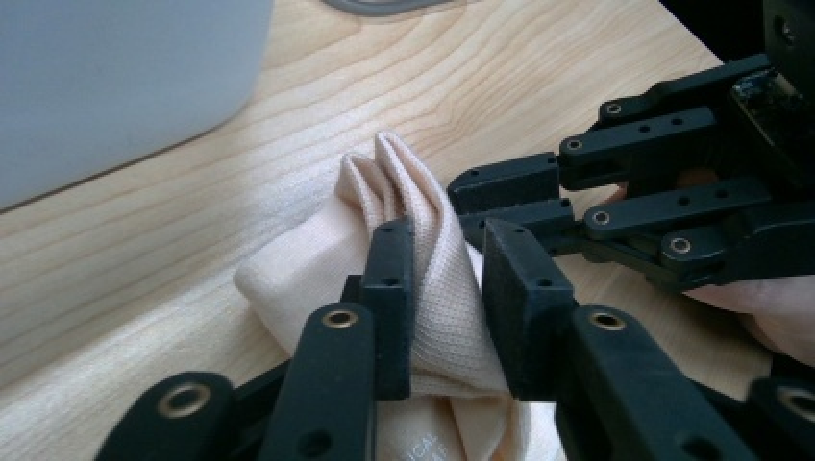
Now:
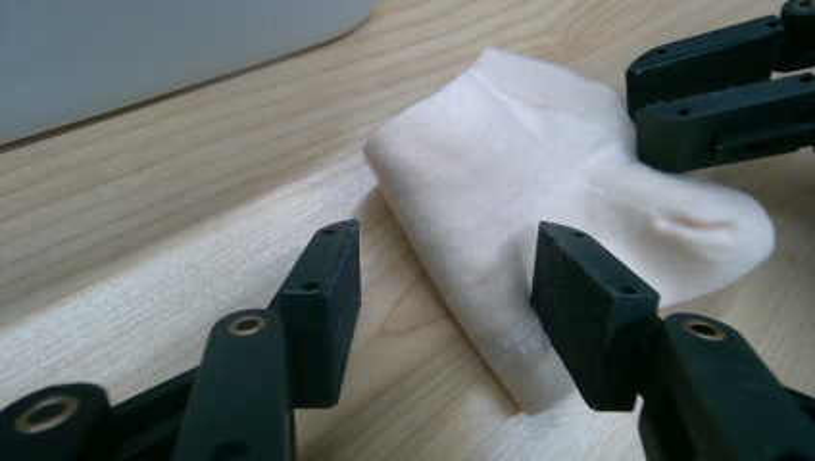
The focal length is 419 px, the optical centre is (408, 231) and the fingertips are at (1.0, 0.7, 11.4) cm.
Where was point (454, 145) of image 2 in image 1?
[326, 268]
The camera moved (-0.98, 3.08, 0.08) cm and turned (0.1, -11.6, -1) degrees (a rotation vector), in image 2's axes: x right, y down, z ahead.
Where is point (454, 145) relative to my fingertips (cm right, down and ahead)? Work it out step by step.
Same point in image 1: (326, 268)
Lens distortion: small
With the camera's turn undone = (326, 268) rotated by (-0.1, 11.6, 1) degrees = (411, 267)
Disparity in y = 267 - 145 = 122 px
Pixels from centre = 267 - 231 = 36 px
Depth = (focal length * move down - pixels from centre * move ahead) / disparity = (419 * 3.08 - 36 * 0.08) / 122 = (1290.52 - 2.88) / 122 = 1287.64 / 122 = 10.6 cm
Right of the camera = (x - centre x) * depth / focal length = (454 - 408) * 10.6 / 419 = 1.2 cm
Down from the camera = (y - centre y) * depth / focal length = (145 - 231) * 10.6 / 419 = -2.2 cm
Offset = (right, down, depth) - fingertips = (1.2, -2.2, 10.6) - (1.0, 0.7, 11.4) = (0.2, -2.9, -0.8) cm
Between the fingers? no
